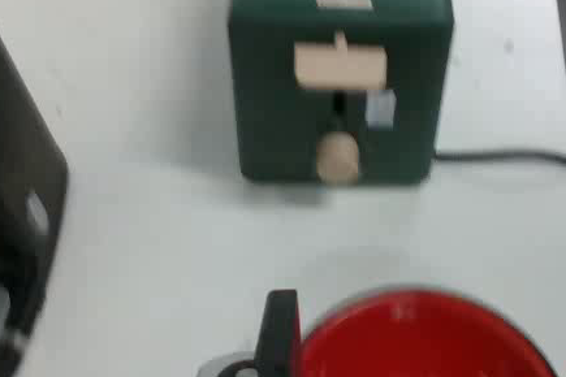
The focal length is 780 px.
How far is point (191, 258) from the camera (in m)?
0.52
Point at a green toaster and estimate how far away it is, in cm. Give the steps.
Position in the image: (341, 22)
Opposite edges: (230, 43), (450, 43)
Apparent size = 450 − 230 = 220 px
Physical size ≈ 12.2 cm
Depth = focal length × physical size ÷ apparent size = 780 × 12.2 ÷ 220 = 43.3 cm
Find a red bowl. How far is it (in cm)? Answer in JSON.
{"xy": [431, 358], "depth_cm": 48.0}
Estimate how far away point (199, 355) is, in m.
0.49
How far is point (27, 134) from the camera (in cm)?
47.8
